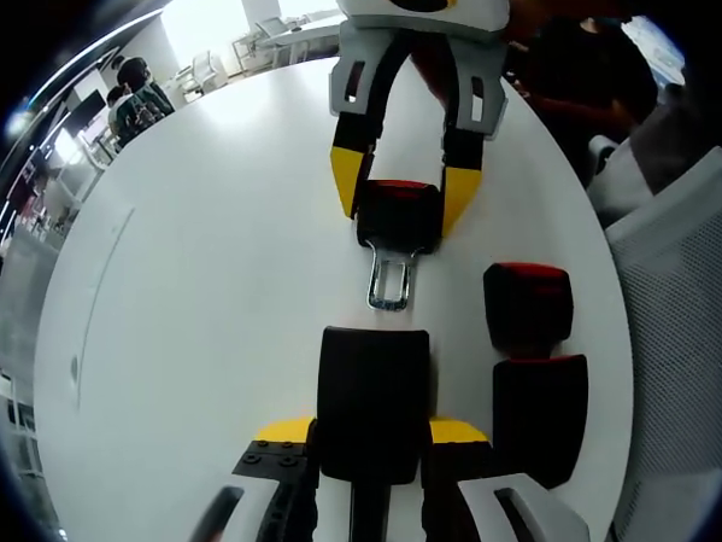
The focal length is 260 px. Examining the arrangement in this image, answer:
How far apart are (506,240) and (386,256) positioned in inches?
3.47

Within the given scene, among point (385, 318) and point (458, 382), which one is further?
point (385, 318)

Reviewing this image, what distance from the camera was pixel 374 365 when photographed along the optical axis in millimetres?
102

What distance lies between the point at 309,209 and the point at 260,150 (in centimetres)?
12.2

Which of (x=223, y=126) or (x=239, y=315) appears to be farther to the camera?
(x=223, y=126)

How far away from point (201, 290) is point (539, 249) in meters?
0.25

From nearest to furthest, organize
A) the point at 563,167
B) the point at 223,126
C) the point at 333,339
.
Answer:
the point at 333,339
the point at 563,167
the point at 223,126

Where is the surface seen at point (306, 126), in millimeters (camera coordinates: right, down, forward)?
(-62, -165, 252)

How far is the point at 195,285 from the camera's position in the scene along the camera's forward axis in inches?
6.71

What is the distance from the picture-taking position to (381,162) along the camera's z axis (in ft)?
0.67

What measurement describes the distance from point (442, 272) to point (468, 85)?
11.5 centimetres

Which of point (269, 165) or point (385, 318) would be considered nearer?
point (385, 318)

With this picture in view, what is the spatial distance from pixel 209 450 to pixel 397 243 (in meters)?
0.18

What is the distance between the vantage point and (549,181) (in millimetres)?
183

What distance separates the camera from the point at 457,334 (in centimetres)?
13.4

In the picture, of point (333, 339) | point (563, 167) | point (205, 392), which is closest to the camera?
point (333, 339)

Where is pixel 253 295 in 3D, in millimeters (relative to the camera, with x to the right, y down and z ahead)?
(-72, 15, 160)

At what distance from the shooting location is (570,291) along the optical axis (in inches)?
4.35

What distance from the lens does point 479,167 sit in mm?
126

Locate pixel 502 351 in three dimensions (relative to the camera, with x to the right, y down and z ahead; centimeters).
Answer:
(8.1, 4.5, 12.6)

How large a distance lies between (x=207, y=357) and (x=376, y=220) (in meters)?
0.14

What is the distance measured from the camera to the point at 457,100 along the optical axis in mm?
111

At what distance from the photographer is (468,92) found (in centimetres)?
10.5
